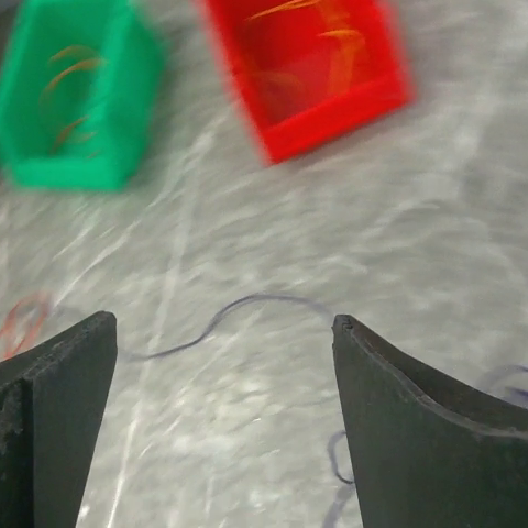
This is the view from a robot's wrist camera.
Query: The red plastic bin located at (311,55) within 54 cm of the fingers' ends? Yes or no?
Result: Yes.
